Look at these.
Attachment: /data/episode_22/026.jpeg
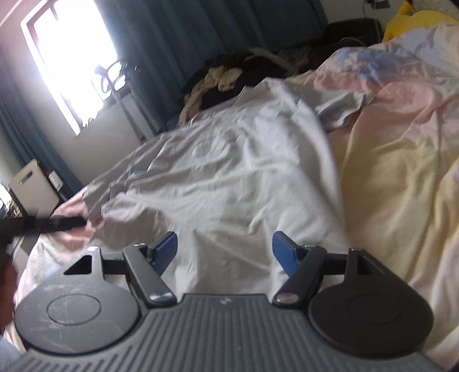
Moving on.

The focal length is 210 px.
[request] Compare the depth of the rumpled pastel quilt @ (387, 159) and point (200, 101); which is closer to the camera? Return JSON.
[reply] {"result": "rumpled pastel quilt @ (387, 159)"}
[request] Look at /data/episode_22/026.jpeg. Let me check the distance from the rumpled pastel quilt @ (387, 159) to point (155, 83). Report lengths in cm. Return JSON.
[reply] {"result_cm": 152.3}
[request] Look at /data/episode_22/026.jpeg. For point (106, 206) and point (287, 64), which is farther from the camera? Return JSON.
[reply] {"result": "point (287, 64)"}
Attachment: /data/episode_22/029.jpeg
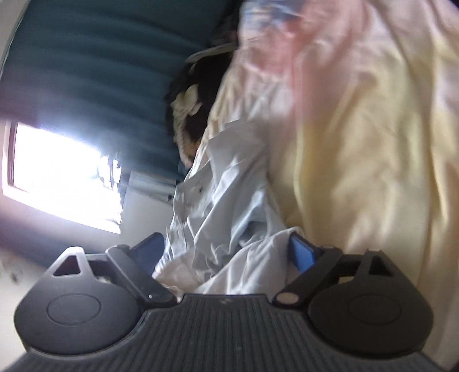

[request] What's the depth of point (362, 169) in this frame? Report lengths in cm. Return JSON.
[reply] {"result_cm": 14.4}
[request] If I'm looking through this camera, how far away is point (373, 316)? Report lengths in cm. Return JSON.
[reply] {"result_cm": 4.0}
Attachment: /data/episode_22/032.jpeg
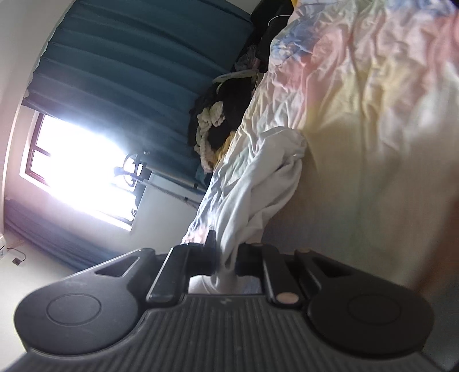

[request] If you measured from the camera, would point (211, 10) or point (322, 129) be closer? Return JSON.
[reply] {"result": "point (322, 129)"}
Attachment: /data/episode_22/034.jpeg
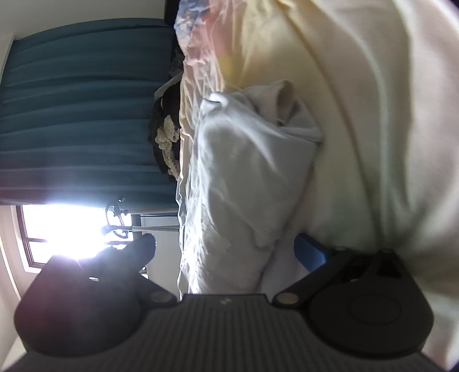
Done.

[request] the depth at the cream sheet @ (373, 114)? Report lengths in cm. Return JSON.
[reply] {"result_cm": 8.2}
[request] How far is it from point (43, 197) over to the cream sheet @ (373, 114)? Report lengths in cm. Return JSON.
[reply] {"result_cm": 202.2}
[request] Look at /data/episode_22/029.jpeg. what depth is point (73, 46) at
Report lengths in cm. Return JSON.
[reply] {"result_cm": 104.5}
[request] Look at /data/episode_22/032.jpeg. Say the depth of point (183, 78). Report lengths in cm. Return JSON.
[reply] {"result_cm": 160.5}
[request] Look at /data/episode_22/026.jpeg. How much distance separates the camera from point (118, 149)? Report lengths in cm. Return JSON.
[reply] {"result_cm": 160.7}
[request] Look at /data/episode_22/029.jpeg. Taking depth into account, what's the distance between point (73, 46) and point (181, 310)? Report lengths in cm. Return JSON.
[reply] {"result_cm": 184.0}
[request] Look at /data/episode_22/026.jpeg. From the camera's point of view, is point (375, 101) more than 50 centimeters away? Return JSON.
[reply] {"result": false}
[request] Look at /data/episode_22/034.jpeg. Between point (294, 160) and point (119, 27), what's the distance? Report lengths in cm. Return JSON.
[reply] {"result_cm": 209.6}
